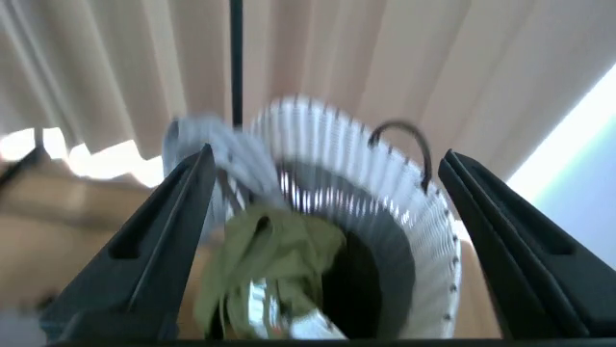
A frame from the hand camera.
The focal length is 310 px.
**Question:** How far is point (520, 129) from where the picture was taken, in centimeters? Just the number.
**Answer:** 87.1

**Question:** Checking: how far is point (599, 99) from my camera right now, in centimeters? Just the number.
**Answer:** 67.1

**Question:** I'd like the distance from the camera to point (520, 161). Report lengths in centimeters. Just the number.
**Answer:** 84.9

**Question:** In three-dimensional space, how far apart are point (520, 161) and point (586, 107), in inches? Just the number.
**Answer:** 7.8

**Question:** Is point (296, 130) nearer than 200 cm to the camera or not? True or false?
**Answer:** True.

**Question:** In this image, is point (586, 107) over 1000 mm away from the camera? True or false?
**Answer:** False.

